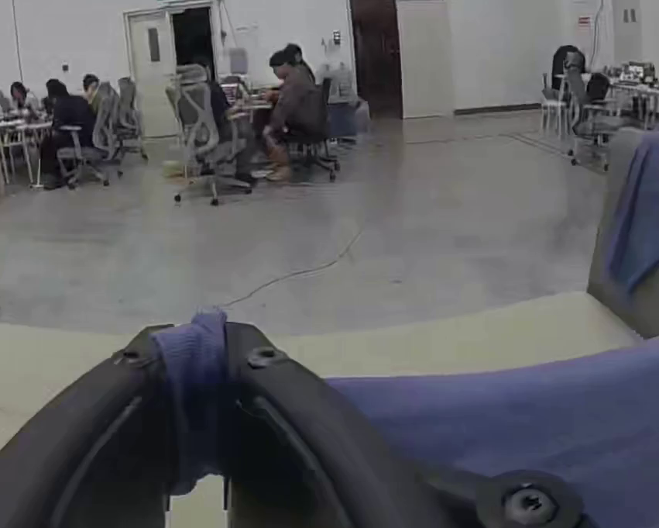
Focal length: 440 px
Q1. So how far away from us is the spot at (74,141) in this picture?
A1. 376.4 centimetres

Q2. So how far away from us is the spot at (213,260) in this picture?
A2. 268.5 centimetres

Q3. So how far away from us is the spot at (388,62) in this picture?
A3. 650.5 centimetres

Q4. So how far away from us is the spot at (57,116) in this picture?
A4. 365.0 centimetres

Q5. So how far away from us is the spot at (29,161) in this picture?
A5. 398.5 centimetres

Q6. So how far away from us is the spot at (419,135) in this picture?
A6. 586.3 centimetres

